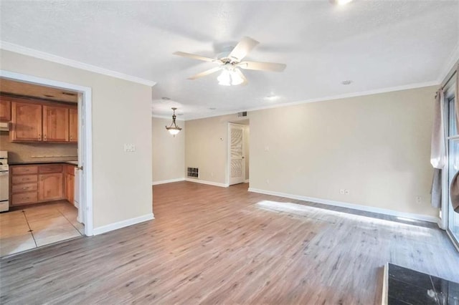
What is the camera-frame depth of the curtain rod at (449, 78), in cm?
306.5
